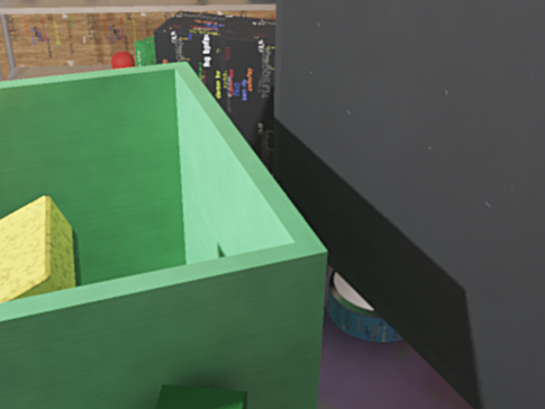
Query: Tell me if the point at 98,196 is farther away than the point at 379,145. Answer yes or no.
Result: yes
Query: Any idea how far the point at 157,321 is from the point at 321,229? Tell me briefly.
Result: It's about 185 millimeters.
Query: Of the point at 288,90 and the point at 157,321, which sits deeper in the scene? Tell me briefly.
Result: The point at 288,90 is the farther one.
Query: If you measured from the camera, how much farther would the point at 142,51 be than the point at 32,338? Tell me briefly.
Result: I'd say 1660 millimeters.
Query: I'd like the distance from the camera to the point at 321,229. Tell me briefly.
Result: Approximately 470 millimeters.
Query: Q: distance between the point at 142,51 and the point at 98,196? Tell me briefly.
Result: Roughly 1481 millimeters.
